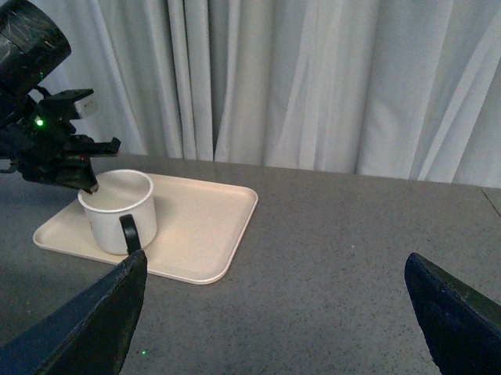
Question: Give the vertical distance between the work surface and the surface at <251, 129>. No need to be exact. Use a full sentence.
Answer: Relative to the work surface, the height of the surface at <251, 129> is 8 cm.

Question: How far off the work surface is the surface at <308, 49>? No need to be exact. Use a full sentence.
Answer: The surface at <308, 49> is 24 cm above the work surface.

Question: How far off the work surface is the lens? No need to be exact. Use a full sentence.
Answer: The lens's height over the work surface is 31 cm.

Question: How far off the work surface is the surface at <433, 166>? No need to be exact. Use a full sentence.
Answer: The surface at <433, 166> is 4 cm above the work surface.

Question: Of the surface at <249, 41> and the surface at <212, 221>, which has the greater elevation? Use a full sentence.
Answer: Of the surface at <249, 41> and the surface at <212, 221>, the surface at <249, 41> is higher.

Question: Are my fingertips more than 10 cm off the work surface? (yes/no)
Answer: yes

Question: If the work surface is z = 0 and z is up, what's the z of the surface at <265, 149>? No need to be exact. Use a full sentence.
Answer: Measured up from the work surface, the surface at <265, 149> is at 4 cm.

